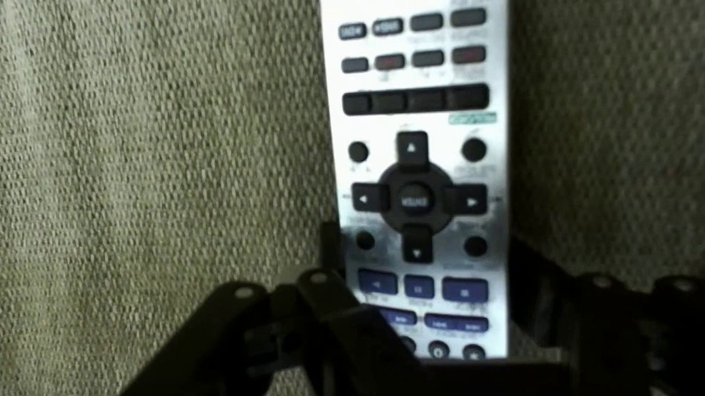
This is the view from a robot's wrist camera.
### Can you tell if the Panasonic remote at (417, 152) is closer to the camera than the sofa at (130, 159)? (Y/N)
Y

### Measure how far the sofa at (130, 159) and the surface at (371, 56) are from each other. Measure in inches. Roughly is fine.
around 4 inches

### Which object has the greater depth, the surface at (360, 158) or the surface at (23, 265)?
the surface at (23, 265)

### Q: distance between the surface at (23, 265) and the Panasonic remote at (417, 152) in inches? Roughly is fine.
around 7 inches

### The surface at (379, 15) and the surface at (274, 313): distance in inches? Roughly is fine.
around 3 inches

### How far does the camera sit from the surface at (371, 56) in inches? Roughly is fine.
around 5 inches

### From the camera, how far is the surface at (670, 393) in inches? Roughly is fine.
around 5 inches

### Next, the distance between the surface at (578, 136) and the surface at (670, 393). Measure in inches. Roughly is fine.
around 3 inches

